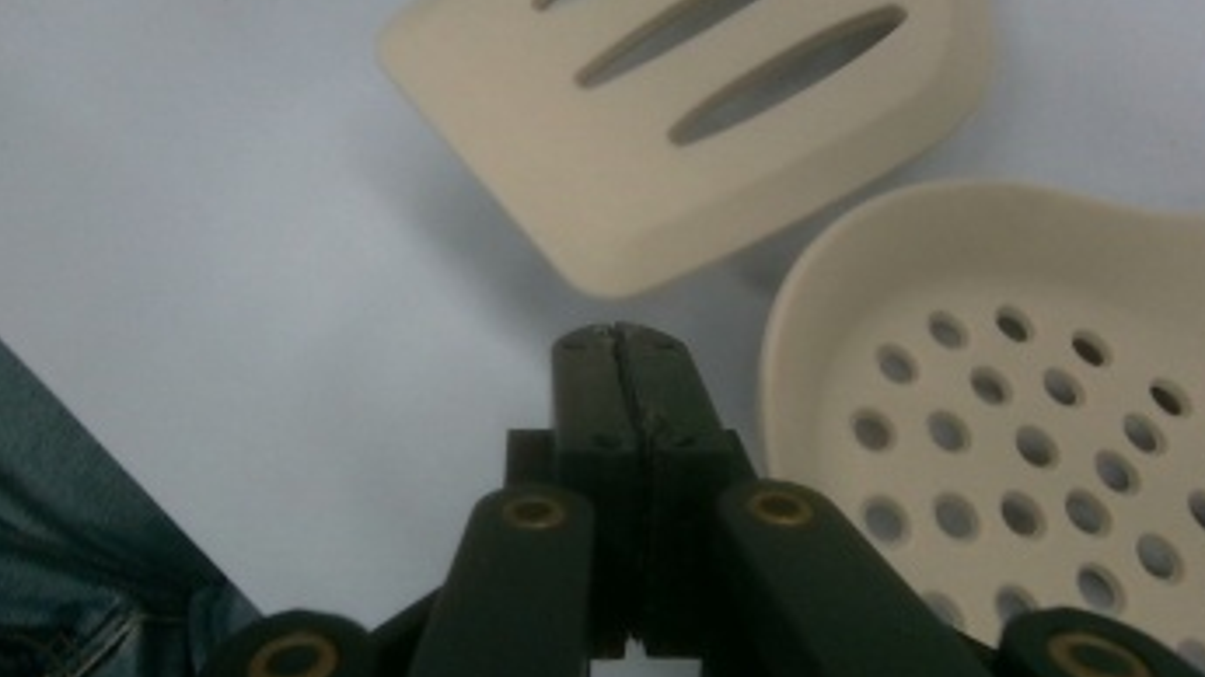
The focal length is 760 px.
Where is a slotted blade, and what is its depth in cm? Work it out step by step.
Pixel: (696, 82)
Opposite edges: (417, 106), (972, 106)
Apparent size = 972 − 417 = 555 px
True size ≈ 9.6 cm
Distance from the camera = focal length × true size ÷ apparent size = 760 × 9.6 ÷ 555 = 13.1 cm
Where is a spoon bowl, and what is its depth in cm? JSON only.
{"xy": [1063, 441], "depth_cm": 12.1}
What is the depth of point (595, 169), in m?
0.128
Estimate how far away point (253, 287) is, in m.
0.172
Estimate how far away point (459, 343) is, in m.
0.159
